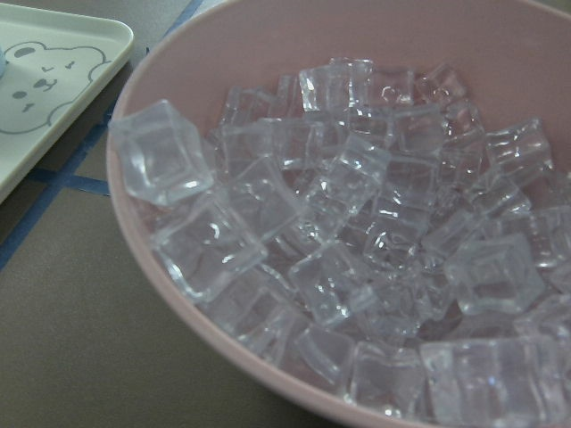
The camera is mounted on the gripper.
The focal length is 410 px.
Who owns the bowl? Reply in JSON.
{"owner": null, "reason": "can't tell from the photo"}
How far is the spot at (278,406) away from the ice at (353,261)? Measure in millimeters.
Roughly 73 mm.
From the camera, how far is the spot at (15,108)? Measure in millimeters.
281 mm.
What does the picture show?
A pink bowl full of clear, ice-like cubes sits on a dark surface marked with blue tape, beside a white tray with a bear drawing.
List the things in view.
Pink bowl, clear cubes, white bear tray, blue tape
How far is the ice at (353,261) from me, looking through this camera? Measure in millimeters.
Somewhere near 146 mm.
